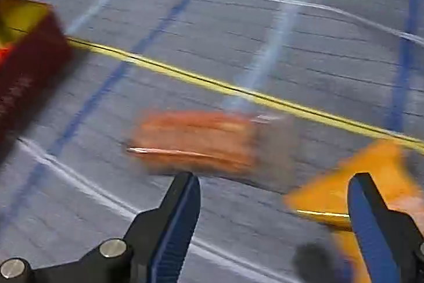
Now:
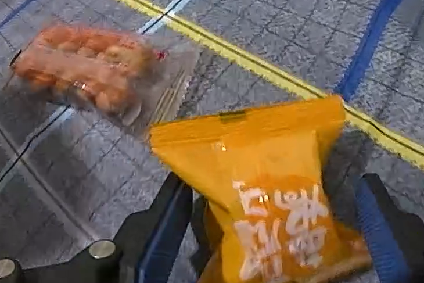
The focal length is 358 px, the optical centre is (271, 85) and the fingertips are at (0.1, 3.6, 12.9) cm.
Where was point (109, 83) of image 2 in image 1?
[237, 152]
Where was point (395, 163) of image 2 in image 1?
out of view
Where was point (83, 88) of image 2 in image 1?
[217, 159]
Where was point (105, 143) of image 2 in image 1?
[242, 199]
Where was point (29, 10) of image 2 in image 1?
[107, 100]
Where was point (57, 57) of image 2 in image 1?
[178, 139]
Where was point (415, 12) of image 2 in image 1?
[423, 58]
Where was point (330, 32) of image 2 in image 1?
[373, 86]
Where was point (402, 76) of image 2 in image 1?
out of view
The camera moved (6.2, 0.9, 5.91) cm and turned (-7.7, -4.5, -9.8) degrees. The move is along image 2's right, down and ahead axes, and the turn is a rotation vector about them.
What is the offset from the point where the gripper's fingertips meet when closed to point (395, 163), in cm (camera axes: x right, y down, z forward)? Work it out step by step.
Match in image 1: out of view, so can't triangulate
Estimated depth ~ 13.8 cm
Right of the camera ~ 5.1 cm
Down from the camera ~ 3.2 cm
From the fingertips = (right, down, depth) - fingertips = (5.1, 3.2, 13.8) - (0.1, 3.6, 12.9) = (5.0, -0.4, 0.9) cm
Would closing now pinch that exact spot? maybe
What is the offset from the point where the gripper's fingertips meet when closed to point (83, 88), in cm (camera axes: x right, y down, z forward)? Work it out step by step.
Match in image 1: (217, 159)
Lens distortion: too large to triangulate
Estimated depth ~ 13.8 cm
Right of the camera ~ -8.0 cm
Down from the camera ~ 0.2 cm
From the fingertips = (right, down, depth) - fingertips = (-8.0, 0.2, 13.8) - (0.1, 3.6, 12.9) = (-8.1, -3.4, 0.9) cm
Would closing now pinch that exact spot? no
